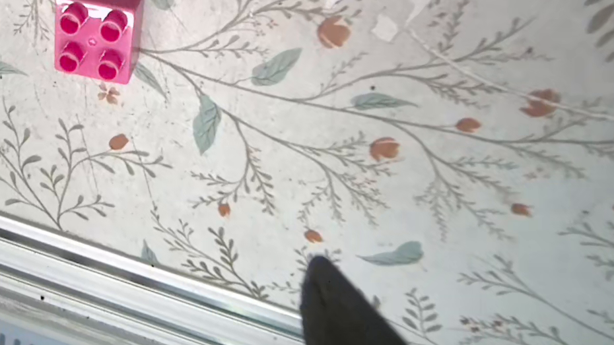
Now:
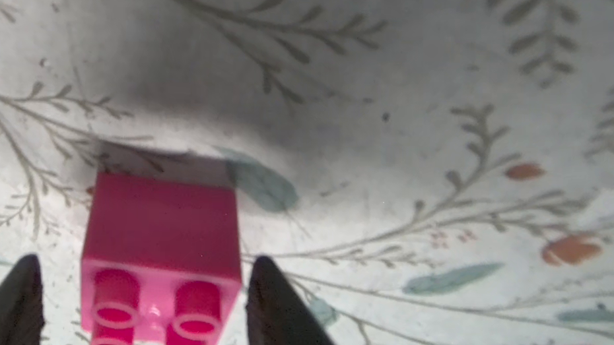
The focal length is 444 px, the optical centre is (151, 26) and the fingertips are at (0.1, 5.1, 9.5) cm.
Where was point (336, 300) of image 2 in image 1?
[215, 95]
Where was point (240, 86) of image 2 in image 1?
out of view
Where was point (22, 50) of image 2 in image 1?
out of view
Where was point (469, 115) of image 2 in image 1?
out of view
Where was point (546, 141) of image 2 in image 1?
out of view
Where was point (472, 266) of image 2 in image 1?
[284, 52]
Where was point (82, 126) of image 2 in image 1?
out of view
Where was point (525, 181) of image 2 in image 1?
out of view
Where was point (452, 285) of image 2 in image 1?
[279, 73]
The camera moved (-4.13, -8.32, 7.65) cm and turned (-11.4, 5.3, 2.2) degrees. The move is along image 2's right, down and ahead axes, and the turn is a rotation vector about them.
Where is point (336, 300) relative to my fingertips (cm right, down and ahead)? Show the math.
Match in image 1: (215, 95)
Lens distortion: small
With the camera's turn undone = (215, 95) rotated by (11.4, -5.3, -2.2) degrees = (174, 4)
Disparity in y = 4 - 300 = -296 px
Pixels from centre = 4 - 26 = -22 px
Depth = (focal length · move down - pixels from centre · move ahead) / disparity = (444 · (-8.32) - (-22) · 7.65) / (-296) = (-3694.08 - (-168.3)) / (-296) = -3525.78 / (-296) = 11.9 cm
Right of the camera ≈ 5.0 cm
Down from the camera ≈ 6.9 cm
From the fingertips = (right, down, depth) - fingertips = (5.0, 6.9, 11.9) - (0.1, 5.1, 9.5) = (4.9, 1.8, 2.4) cm
Between the fingers? no
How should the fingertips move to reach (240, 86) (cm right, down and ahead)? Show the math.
Match in image 1: out of view, so can't triangulate
Depth by eye ≈ 8.2 cm
Right of the camera = (x - centre x) · depth / focal length = (240 - 151) · 8.2 / 444 = 1.6 cm
Down from the camera = (y - centre y) · depth / focal length = (86 - 26) · 8.2 / 444 = 1.1 cm
From the fingertips = (right, down, depth) - fingertips = (1.6, 1.1, 8.2) - (0.1, 5.1, 9.5) = (1.5, -4.0, -1.3) cm
Between the fingers? no
